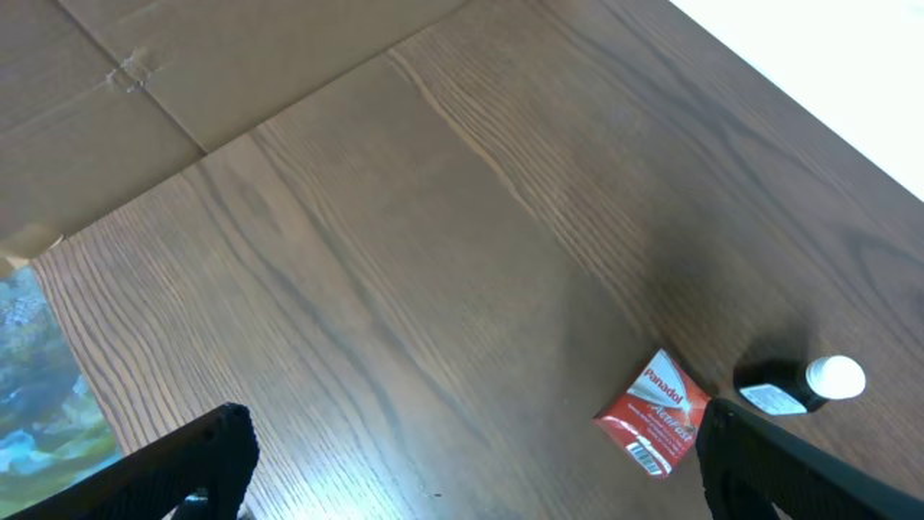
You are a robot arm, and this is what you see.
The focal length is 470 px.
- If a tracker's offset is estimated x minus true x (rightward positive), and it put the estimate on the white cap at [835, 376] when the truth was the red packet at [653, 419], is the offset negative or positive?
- positive
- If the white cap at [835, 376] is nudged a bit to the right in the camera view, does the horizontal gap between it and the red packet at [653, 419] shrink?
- no
